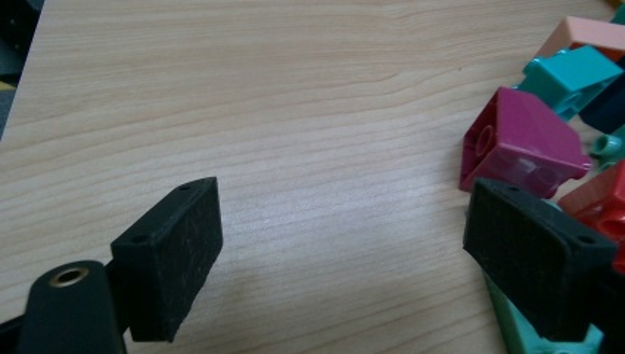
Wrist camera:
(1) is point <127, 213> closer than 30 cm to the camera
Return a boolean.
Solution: True
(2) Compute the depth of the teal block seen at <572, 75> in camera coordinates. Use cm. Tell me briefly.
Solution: Roughly 13.2 cm.
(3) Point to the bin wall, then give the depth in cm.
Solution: I can't find the bin wall in this picture.
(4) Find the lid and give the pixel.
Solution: The camera can't see the lid from here.
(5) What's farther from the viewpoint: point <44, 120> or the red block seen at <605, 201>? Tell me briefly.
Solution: Point <44, 120> sits farther back.
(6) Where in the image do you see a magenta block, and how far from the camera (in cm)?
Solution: <521, 140>, 11.2 cm
